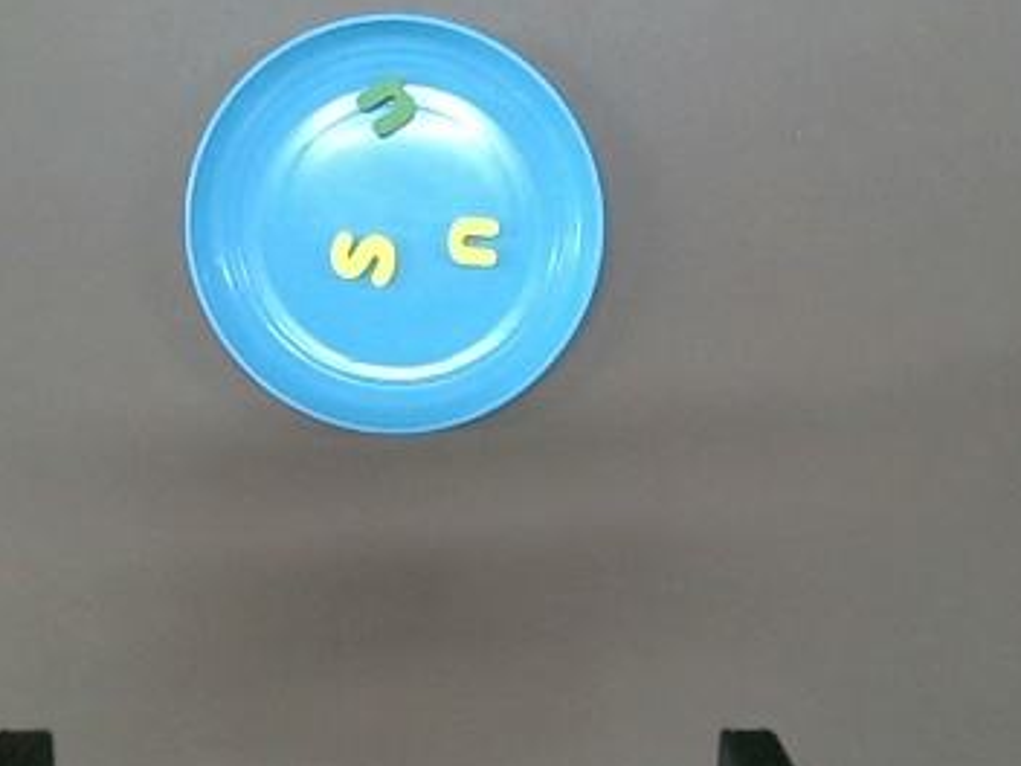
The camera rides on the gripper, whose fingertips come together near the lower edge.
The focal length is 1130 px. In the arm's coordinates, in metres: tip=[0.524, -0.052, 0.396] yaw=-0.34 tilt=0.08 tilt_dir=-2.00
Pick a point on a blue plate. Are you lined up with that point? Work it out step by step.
Blue plate: pixel (398, 227)
Where the gripper would land: (446, 318)
Error right in the image ≈ -0.022 m
Error up in the image ≈ 0.045 m
Image right, in the arm's axes = (cos(yaw), sin(yaw)) = (cos(-0.34), sin(-0.34)) = (0.943, -0.333)
Image up, in the arm's axes = (-sin(yaw), cos(yaw)) = (0.333, 0.943)
Move = error right * image right + error up * image up = -0.022 * (0.943, -0.333) + 0.045 * (0.333, 0.943) = (-0.006, 0.050) m
Target = tip + move = (0.524, -0.052) + (-0.006, 0.050) = (0.518, -0.002) m
Distance to move = sqrt((-0.006)^2 + 0.050^2) = 0.050 m
Lined up (within 0.02 m)? 0.050 >= 0.02, so no
